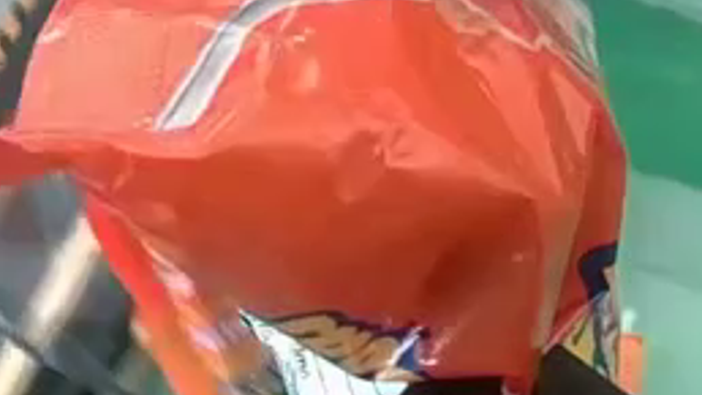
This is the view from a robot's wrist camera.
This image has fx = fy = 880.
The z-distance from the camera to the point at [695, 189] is 0.310 m.
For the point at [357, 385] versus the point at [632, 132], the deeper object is the point at [632, 132].
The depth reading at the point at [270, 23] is 0.092 m.
